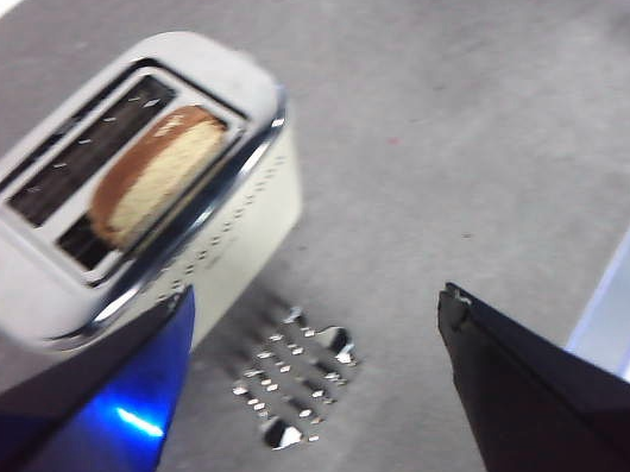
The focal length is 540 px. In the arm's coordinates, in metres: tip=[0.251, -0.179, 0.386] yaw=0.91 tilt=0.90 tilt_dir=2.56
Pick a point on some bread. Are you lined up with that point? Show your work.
Bread: pixel (155, 170)
Going straight down, the gripper lands at: (360, 454)
Offset right in the picture ≈ -0.114 m
Offset up in the picture ≈ 0.138 m
Picture right, in the arm's axes = (cos(yaw), sin(yaw)) = (cos(0.91), sin(0.91)) = (0.614, 0.790)
Picture up, in the arm's axes = (-sin(yaw), cos(yaw)) = (-0.790, 0.614)
Move = offset right × picture right + offset up × picture up = -0.114 × (0.614, 0.790) + 0.138 × (-0.790, 0.614) = (-0.179, -0.005) m
Goal = tip + move = (0.251, -0.179) + (-0.179, -0.005) = (0.072, -0.184) m
Length of the move = √((-0.179)² + (-0.005)²) = 0.179 m
Lined up (within 0.02 m)? 0.179 ≥ 0.02, so no
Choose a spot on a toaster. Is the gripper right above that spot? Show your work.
Toaster: pixel (21, 252)
Going straight down, the gripper lands at: (360, 454)
Offset right in the picture ≈ -0.213 m
Offset up in the picture ≈ 0.106 m
Picture right, in the arm's axes = (cos(yaw), sin(yaw)) = (cos(0.91), sin(0.91)) = (0.614, 0.790)
Picture up, in the arm's axes = (-sin(yaw), cos(yaw)) = (-0.790, 0.614)
Move = offset right × picture right + offset up × picture up = -0.213 × (0.614, 0.790) + 0.106 × (-0.790, 0.614) = (-0.215, -0.103) m
Goal = tip + move = (0.251, -0.179) + (-0.215, -0.103) = (0.036, -0.282) m
Length of the move = √((-0.215)² + (-0.103)²) = 0.238 m
Lined up (within 0.02 m)? 0.238 ≥ 0.02, so no
